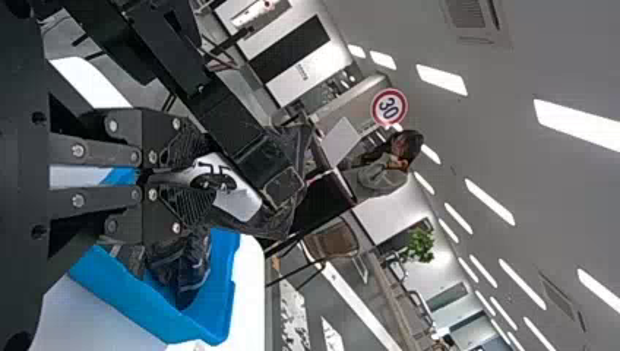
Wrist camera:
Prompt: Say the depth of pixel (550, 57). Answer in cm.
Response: approximately 233.8 cm

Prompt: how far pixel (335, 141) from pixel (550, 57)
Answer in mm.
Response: approximately 1817 mm

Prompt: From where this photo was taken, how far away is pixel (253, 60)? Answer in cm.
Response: approximately 693.1 cm

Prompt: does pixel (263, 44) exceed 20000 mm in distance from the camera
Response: nope

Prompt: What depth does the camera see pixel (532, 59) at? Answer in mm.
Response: approximately 2505 mm

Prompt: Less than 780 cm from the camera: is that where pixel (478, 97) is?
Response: yep

